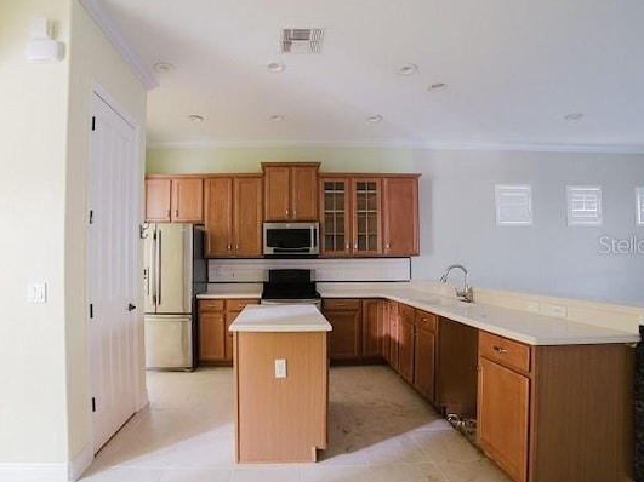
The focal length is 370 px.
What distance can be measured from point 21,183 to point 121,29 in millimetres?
1243

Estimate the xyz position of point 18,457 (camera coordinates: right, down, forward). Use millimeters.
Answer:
(-1669, 1192, 2008)

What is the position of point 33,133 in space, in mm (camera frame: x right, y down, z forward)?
(-1608, -597, 2048)

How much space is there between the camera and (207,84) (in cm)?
330

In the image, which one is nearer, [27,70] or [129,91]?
[27,70]

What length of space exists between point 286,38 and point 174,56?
91 cm

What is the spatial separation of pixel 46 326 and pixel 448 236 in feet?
14.7

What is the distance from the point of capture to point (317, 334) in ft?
7.47

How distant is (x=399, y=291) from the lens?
4662mm

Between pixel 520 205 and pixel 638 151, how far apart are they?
6.19 feet

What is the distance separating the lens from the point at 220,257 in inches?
185

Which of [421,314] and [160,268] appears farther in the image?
[160,268]

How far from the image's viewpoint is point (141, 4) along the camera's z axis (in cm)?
226

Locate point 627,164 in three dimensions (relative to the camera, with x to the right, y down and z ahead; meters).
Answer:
(4.32, -1.09, 5.35)

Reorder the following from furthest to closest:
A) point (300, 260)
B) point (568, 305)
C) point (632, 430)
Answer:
point (300, 260)
point (568, 305)
point (632, 430)

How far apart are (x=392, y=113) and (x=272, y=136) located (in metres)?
1.56

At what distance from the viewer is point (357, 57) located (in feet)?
9.43

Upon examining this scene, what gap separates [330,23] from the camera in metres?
2.46

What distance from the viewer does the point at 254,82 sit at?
327 centimetres

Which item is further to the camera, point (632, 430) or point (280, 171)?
point (280, 171)

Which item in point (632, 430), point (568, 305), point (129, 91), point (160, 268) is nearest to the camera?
point (632, 430)

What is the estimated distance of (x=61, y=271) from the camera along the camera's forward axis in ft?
6.68

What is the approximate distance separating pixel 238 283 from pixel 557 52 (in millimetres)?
4050
